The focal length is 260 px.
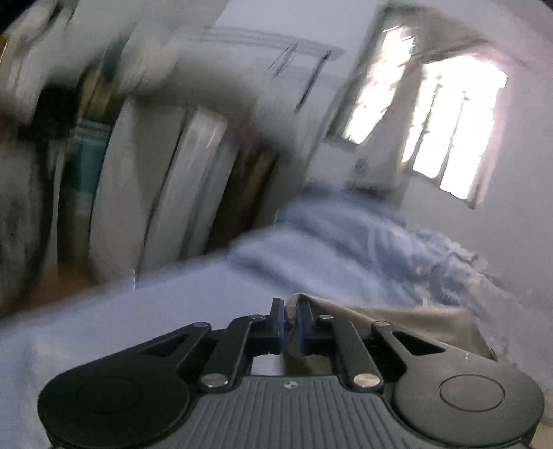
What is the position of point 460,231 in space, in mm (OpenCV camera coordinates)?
(898, -55, 1149)

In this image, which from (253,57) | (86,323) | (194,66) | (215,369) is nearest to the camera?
(215,369)

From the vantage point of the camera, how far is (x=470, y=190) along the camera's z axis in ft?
3.909

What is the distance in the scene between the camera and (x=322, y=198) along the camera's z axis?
1117mm

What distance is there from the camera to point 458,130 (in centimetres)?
118.6

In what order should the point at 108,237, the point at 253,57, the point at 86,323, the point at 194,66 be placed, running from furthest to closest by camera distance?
the point at 253,57 → the point at 108,237 → the point at 194,66 → the point at 86,323

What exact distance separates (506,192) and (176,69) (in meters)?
1.635

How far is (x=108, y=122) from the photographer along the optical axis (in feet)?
2.310

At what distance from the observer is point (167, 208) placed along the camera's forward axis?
67.6 centimetres

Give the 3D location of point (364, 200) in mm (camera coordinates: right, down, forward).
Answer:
(343, -193, 1149)

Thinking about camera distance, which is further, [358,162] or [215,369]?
[358,162]

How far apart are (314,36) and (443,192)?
1186mm

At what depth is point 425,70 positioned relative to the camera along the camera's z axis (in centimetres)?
102.3

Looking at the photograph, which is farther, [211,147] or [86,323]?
[211,147]

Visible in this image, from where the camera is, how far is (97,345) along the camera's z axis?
190 mm

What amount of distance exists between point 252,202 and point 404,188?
0.766m

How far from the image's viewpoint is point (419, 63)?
102.6 centimetres

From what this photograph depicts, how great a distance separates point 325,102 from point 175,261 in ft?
3.620

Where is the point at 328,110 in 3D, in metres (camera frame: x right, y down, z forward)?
(0.212, -0.715, 1.258)

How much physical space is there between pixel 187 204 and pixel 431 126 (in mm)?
1324

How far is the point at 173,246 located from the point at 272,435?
82.1 centimetres

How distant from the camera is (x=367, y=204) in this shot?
3.710 ft

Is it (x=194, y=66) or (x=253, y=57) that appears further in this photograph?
(x=253, y=57)
